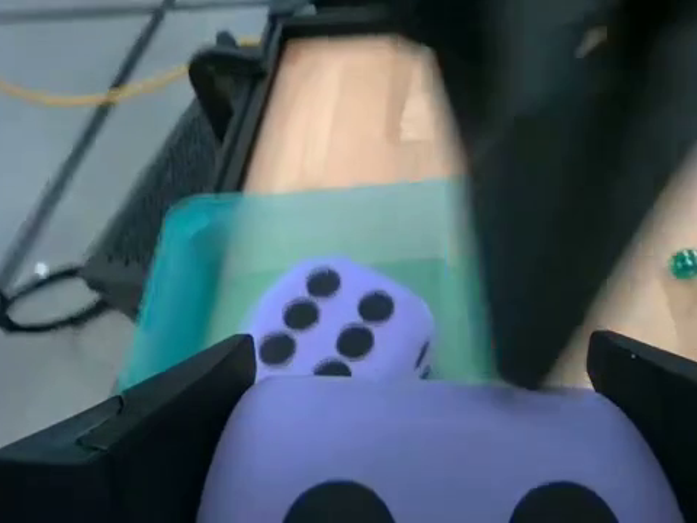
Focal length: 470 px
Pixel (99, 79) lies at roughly 79 inches from the camera.
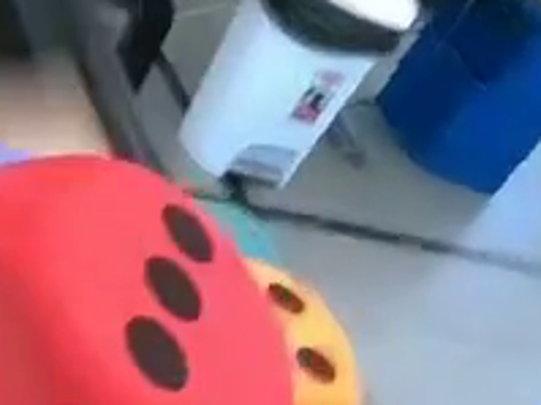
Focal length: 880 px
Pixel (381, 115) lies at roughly 148 inches from the camera.
